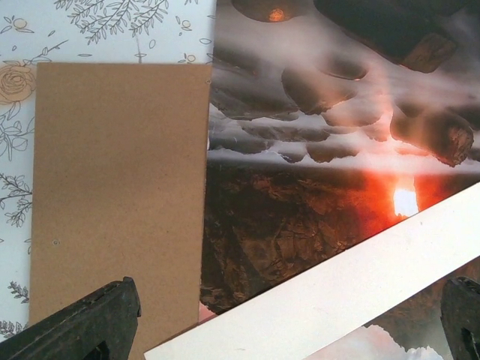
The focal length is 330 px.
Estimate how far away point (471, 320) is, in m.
0.079
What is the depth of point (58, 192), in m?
0.203
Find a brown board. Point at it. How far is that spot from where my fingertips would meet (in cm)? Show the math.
Where the fingertips would meet: at (288, 296), depth: about 9.5 cm
Brown board: at (122, 112), depth: about 22.0 cm
Forward = object depth - fingertip depth = 22.0 - 9.5 = 12.5 cm
Right of the fingertips: about -11.0 cm
Down from the fingertips: about -8.0 cm
Distance = sqrt(forward^2 + right^2 + down^2) = sqrt(12.5^2 + (-11.0)^2 + (-8.0)^2) = 18.5 cm
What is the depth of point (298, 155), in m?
0.238
